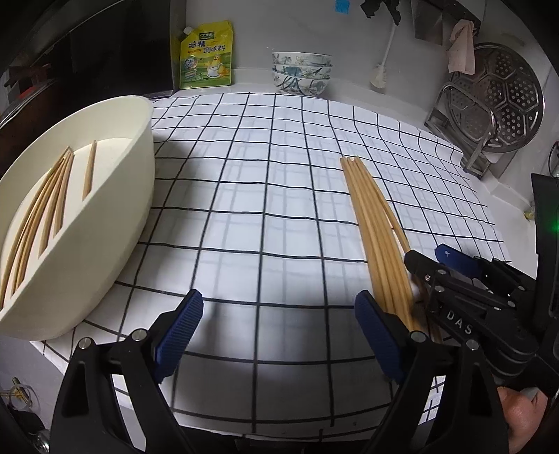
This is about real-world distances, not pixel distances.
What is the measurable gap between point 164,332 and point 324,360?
0.316ft

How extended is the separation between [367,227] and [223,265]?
12.7 cm

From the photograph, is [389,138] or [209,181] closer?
[209,181]

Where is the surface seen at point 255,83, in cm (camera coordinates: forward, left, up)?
(41.2, 5.5, 35.5)

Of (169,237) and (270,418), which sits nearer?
(270,418)

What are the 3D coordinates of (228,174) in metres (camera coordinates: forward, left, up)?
(0.206, 0.052, 0.060)

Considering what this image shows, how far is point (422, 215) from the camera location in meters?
0.21

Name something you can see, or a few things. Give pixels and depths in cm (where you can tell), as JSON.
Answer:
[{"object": "yellow pouch", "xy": [205, 56], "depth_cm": 33.6}, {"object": "white brush", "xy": [382, 75], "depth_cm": 36.4}, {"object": "white cloth", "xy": [266, 196], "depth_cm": 19.4}, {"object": "metal rack", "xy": [461, 122]}, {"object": "pink rag", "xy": [462, 52]}, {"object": "tabletop", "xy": [343, 125], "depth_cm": 31.0}]

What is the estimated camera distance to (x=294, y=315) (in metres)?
0.13

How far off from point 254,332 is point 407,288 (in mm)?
125

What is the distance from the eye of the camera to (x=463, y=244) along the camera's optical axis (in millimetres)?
194

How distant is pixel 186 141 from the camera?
9.34 inches

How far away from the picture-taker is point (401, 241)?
179 millimetres

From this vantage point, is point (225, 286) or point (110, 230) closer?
point (110, 230)

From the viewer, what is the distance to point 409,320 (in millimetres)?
133

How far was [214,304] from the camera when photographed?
0.429ft

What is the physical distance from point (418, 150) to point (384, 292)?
0.32m

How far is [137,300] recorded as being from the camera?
12.1cm
